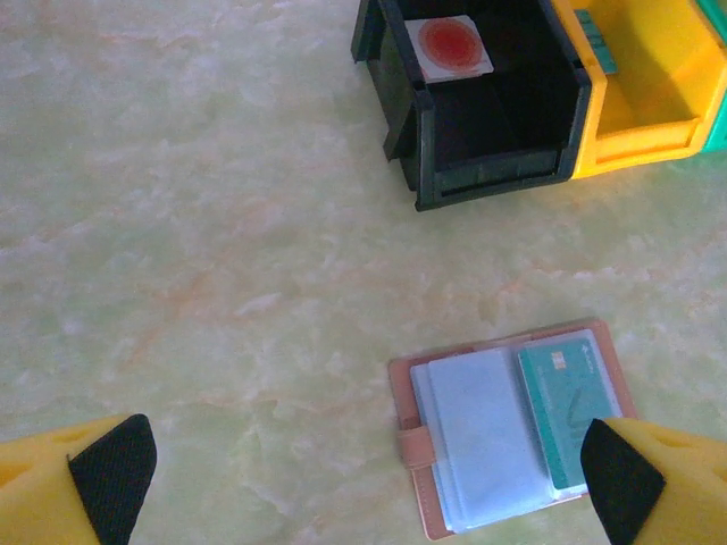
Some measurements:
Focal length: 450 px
Query: Splitting the image down the middle, would the right piece hold less or more of the teal credit card near x=566, y=377 than the left piece?
Result: more
Query: If the camera turned away from the teal credit card near x=566, y=377 by mistake, from which edge of the view would the teal credit card near x=566, y=377 leave, left or right?
Result: right
